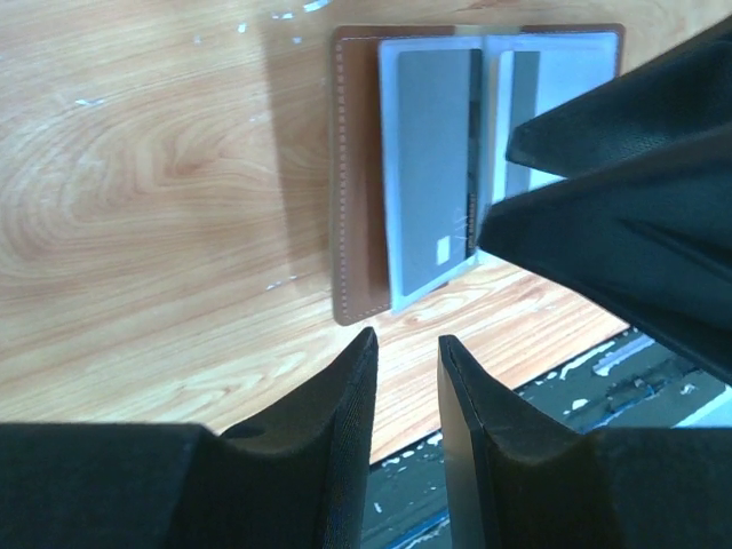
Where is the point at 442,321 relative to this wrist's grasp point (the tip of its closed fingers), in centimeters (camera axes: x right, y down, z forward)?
(2.6, 0.4, 9.5)

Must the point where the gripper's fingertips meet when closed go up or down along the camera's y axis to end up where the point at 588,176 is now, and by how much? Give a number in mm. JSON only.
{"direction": "up", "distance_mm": 42}

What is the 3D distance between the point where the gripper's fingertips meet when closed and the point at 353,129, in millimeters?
80

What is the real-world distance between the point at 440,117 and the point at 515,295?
0.365 feet

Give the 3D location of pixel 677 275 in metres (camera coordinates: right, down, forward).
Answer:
(0.073, 0.000, 0.108)

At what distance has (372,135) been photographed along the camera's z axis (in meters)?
0.183

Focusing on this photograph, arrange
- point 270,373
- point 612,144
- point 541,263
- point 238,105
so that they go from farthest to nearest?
point 270,373 > point 238,105 > point 612,144 > point 541,263

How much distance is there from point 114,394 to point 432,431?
0.159 meters

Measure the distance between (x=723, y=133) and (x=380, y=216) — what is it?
0.402 feet

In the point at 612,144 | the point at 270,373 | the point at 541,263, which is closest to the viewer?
the point at 541,263

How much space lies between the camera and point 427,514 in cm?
29.4

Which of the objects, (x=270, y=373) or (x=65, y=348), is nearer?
(x=65, y=348)

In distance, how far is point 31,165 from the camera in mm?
160

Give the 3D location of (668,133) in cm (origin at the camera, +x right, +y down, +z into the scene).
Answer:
(8.9, -4.2, 13.8)

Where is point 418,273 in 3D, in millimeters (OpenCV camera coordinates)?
(22, 0, 208)

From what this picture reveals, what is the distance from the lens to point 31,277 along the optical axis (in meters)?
0.171

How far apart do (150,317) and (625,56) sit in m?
0.239

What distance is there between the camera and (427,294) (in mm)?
235

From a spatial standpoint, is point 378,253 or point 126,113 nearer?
point 126,113

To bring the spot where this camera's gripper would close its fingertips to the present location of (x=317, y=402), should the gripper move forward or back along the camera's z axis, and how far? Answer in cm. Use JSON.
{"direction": "back", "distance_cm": 5.8}

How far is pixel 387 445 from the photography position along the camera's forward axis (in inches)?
10.26

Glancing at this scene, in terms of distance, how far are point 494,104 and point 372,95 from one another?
53 millimetres

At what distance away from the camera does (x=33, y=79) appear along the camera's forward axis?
15.2 cm

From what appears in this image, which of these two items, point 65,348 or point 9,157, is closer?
point 9,157

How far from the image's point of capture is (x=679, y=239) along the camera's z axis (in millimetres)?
102

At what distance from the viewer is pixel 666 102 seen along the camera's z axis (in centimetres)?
13.3

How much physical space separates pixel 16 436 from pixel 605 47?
242 mm
